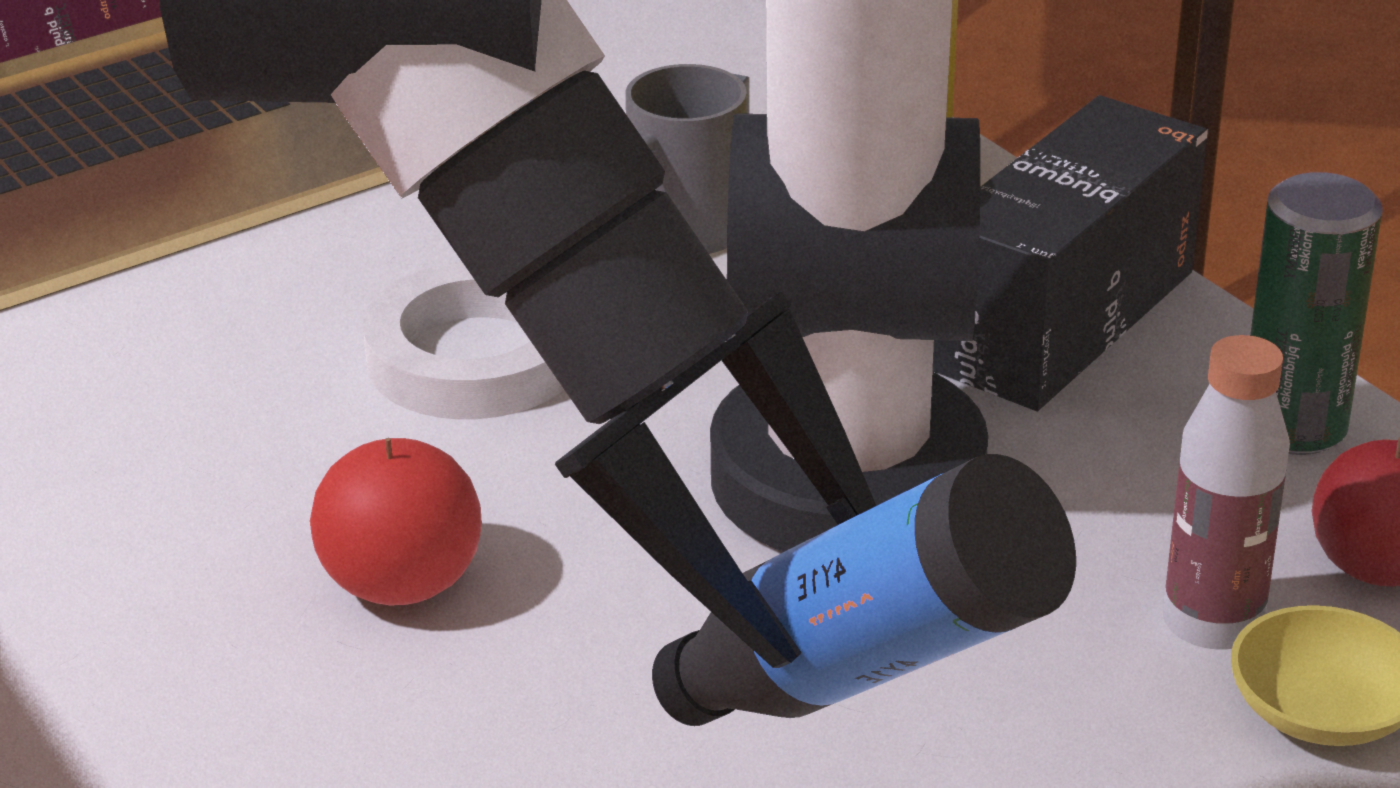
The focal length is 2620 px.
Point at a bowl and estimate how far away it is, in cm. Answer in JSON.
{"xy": [1321, 674], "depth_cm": 114.7}
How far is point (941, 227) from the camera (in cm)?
113.9
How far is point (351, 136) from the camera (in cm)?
154.3
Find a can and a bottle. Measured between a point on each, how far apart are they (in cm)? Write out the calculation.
Can: pixel (1316, 299), depth ~ 123.3 cm
Bottle: pixel (1228, 497), depth ~ 112.1 cm
Offset across the image ~ 11.0 cm
Depth offset = 123.3 - 112.1 = 11.2 cm
Total distance = sqrt(offset across the image**2 + depth offset**2) = sqrt(11.0**2 + 11.2**2) = 15.7 cm
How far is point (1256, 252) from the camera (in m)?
2.609
